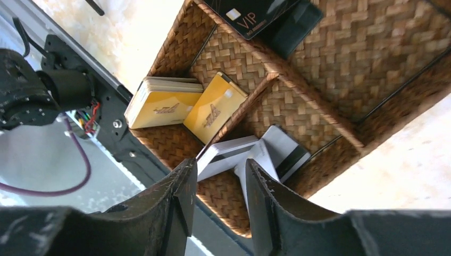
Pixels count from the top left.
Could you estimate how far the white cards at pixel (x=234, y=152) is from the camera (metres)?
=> 0.250 metres
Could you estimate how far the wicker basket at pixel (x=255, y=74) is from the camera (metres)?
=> 0.265 metres
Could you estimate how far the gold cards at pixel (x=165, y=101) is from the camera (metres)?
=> 0.252 metres
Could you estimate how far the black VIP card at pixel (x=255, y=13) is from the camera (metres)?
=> 0.198 metres
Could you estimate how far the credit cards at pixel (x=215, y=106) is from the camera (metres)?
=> 0.289 metres
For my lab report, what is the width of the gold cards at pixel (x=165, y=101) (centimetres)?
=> 8.5 centimetres
